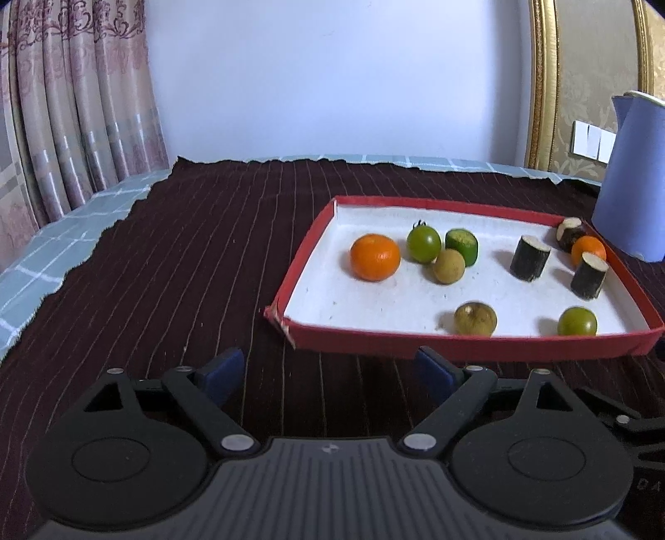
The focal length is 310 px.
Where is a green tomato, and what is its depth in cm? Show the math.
Position in the image: (423, 241)
Edge pixels: (413, 259), (433, 228)
Size in pixels = sqrt((433 - 413)^2 + (259 - 228)^2) = 37 px
Physical size: about 3.4 cm
Distance = focal length * physical size / size in pixels = 310 * 3.4 / 37 = 28.5 cm
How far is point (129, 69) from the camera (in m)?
0.77
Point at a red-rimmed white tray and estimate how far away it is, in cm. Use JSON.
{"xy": [324, 310], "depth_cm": 23.7}
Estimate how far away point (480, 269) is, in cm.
26.8
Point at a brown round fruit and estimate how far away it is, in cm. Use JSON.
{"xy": [449, 267], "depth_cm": 24.5}
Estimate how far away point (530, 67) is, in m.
0.50
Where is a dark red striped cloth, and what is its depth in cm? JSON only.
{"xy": [178, 282], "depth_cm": 27.9}
